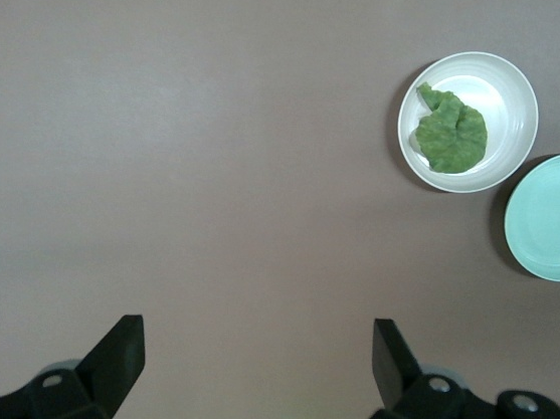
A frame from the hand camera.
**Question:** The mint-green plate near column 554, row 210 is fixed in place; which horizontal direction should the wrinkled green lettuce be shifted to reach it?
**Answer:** right

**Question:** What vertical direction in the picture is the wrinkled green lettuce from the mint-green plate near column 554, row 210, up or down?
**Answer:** up

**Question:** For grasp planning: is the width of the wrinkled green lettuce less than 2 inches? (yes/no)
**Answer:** no

